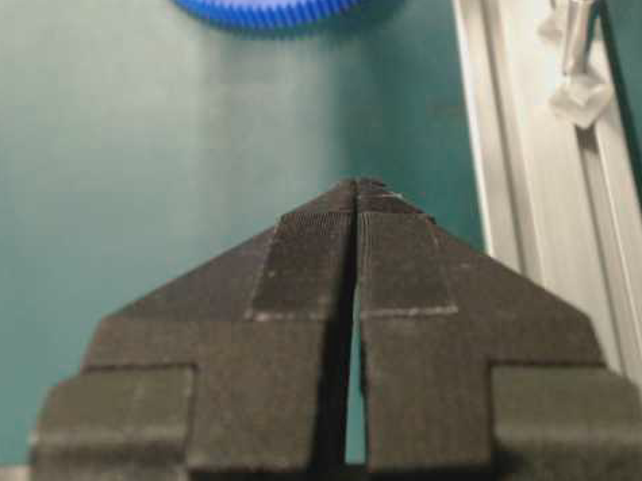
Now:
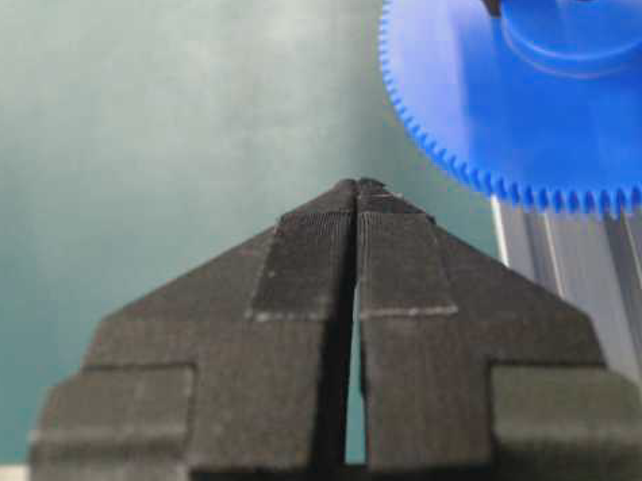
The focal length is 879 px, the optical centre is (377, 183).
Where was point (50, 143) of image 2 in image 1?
[25, 93]
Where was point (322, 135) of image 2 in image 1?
[304, 94]
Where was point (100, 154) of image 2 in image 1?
[77, 106]
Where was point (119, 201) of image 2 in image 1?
[97, 156]
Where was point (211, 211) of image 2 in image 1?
[191, 169]
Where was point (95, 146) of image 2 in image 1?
[71, 98]
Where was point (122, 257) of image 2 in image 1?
[100, 214]
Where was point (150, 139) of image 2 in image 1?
[128, 92]
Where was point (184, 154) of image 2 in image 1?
[163, 109]
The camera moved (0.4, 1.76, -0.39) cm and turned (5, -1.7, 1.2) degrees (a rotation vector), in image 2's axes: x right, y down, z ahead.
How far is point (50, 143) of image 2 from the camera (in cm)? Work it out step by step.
Match in image 1: (25, 93)
Lens distortion: small
Without the rotation = (25, 93) rotated by (-5, 1.7, -1.2) degrees = (56, 178)
Parallax in y = 178 − 143 = 35 px
Pixels from centre = 178 − 183 = -5 px
Depth = (focal length × move down − pixels from centre × move ahead) ÷ parallax = (879 × 1.76 − (-5) × (-0.39)) ÷ 35 = (1547.04 − 1.95) ÷ 35 = 1545.09 ÷ 35 = 44.1 cm
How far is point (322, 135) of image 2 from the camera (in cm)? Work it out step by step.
Match in image 1: (304, 94)
Lens distortion: small
Without the rotation = (304, 94) rotated by (-5, 1.7, -1.2) degrees = (329, 172)
Parallax in y = 172 − 135 = 37 px
Pixels from centre = 172 − 183 = -11 px
Depth = (focal length × move down − pixels from centre × move ahead) ÷ parallax = (879 × 1.76 − (-11) × (-0.39)) ÷ 37 = (1547.04 − 4.29) ÷ 37 = 1542.75 ÷ 37 = 41.7 cm
